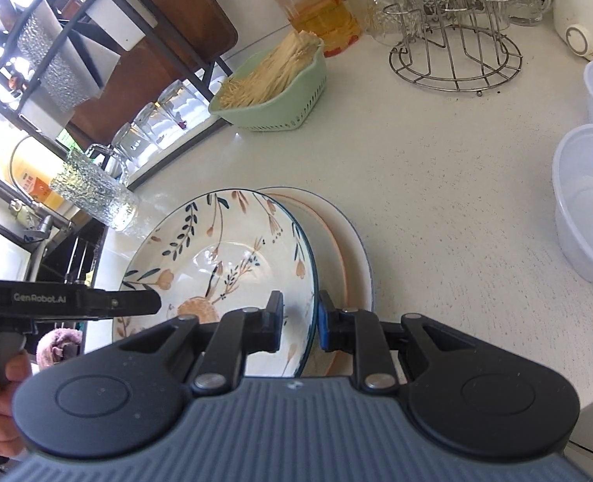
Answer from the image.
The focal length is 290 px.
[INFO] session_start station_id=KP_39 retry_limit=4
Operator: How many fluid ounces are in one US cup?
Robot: 8 fluid ounces
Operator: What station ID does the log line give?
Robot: The station ID is KP_39.
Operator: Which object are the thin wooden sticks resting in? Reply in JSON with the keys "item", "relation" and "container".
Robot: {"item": "thin wooden sticks", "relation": "in", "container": "plastic basket"}
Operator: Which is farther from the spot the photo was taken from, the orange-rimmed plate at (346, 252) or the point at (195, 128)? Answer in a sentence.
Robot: Of the orange-rimmed plate at (346, 252) and the point at (195, 128), the more remote from the camera is the point at (195, 128).
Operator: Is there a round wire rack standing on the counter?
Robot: Yes, there is.
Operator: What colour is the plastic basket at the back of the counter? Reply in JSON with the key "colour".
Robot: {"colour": "light green"}
